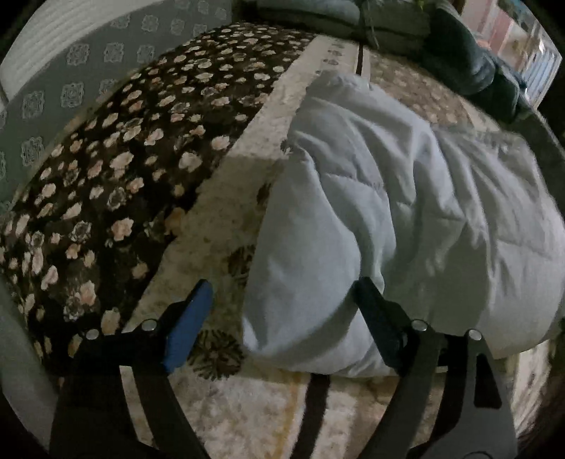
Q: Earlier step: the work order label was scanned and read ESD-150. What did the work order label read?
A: The work order label read ESD-150.
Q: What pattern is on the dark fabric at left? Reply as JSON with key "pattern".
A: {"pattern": "floral"}
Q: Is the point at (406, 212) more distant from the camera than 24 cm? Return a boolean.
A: False
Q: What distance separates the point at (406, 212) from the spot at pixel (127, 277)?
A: roughly 26.6 cm
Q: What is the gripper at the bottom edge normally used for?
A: It is normally used for grasping and holding objects.
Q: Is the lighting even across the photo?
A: No, there are bright patches and dark shadows.
